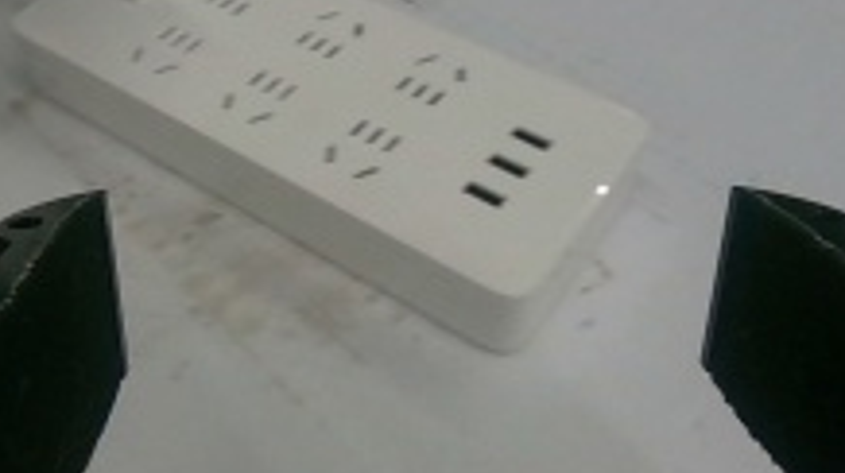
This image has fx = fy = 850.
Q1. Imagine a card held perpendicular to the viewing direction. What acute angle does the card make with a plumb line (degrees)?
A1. 51 degrees.

